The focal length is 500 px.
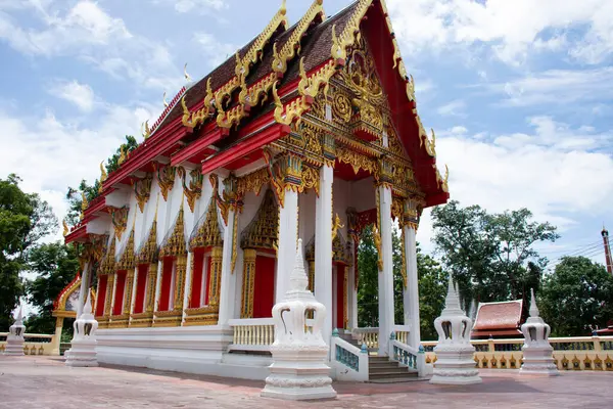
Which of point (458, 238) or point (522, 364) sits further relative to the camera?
point (458, 238)

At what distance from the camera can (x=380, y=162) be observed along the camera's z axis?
32.8ft

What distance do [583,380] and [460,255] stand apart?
23.4m

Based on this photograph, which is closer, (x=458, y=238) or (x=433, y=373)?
(x=433, y=373)

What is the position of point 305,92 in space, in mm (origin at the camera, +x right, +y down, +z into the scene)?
(-8, -1753, 7871)

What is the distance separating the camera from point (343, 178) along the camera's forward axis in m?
11.5

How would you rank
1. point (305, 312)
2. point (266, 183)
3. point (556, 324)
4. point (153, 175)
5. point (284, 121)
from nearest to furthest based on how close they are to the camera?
point (305, 312), point (284, 121), point (266, 183), point (153, 175), point (556, 324)

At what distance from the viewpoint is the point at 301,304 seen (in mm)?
5609

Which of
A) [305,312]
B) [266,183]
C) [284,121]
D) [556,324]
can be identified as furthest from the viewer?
[556,324]

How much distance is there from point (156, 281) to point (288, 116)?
5693 mm

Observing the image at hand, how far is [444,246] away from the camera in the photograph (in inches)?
1241

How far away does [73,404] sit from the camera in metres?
4.27

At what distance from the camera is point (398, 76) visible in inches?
401

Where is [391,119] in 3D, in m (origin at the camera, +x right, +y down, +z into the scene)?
(1.80, -1.80, 10.57)

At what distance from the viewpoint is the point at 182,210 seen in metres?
10.8

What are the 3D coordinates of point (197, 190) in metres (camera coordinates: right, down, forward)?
(-2.23, -0.28, 10.28)

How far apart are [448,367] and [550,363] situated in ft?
11.4

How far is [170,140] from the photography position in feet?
35.4

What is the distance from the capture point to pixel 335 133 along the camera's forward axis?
911 cm

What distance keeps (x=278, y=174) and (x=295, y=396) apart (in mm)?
3874

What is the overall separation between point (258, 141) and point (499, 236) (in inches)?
1043

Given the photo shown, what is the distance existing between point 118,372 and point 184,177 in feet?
13.8

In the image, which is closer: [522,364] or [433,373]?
[433,373]
